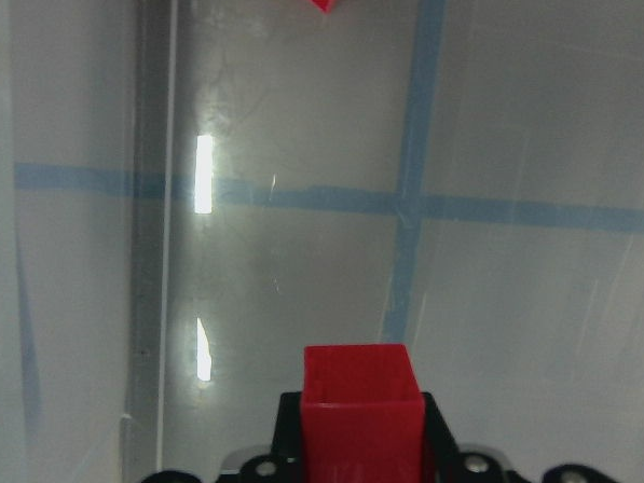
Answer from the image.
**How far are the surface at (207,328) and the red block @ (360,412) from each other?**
10.9 centimeters.

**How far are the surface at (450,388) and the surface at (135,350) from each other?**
14.7 centimeters.

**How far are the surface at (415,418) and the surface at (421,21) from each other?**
14.7 centimeters.

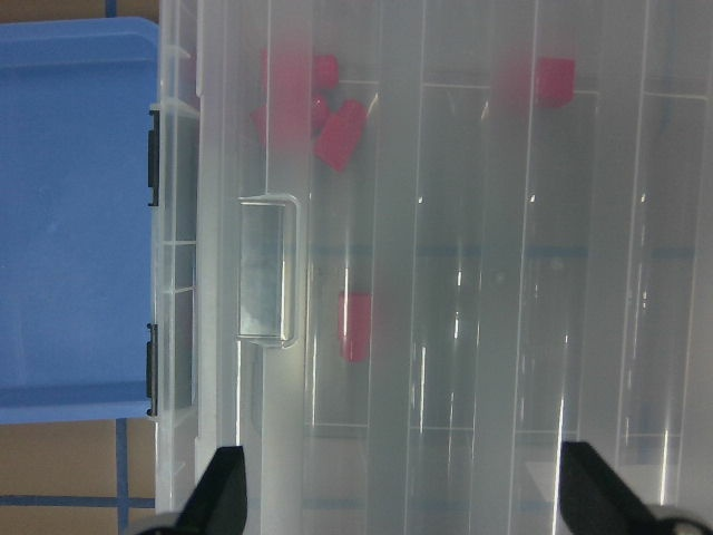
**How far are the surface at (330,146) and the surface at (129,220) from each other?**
24.4 centimeters.

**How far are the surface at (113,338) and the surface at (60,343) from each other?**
4.8 centimeters.

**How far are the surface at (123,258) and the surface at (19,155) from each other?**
12.6 centimeters.

